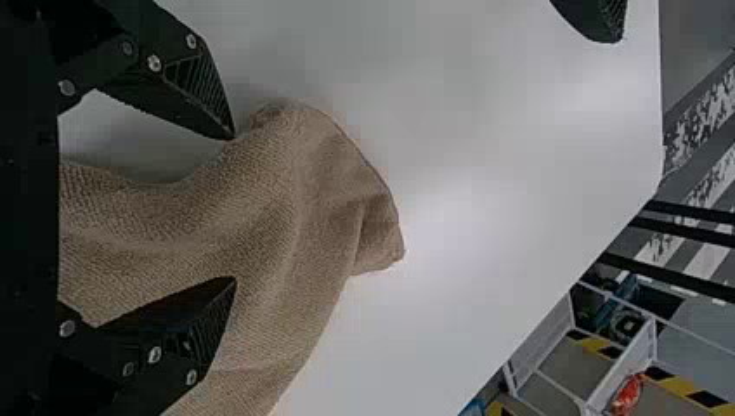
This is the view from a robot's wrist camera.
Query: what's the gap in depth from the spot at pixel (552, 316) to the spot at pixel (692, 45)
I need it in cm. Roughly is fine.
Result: 42 centimetres
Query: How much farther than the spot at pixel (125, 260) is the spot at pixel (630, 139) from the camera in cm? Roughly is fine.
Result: 28 centimetres
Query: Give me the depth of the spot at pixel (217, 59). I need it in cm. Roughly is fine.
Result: 21 centimetres
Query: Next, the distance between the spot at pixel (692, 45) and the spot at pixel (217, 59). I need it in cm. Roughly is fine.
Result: 314 centimetres
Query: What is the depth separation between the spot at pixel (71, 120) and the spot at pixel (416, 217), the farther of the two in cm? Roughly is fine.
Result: 13 centimetres
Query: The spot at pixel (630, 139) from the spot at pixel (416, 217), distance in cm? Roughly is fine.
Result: 35 centimetres
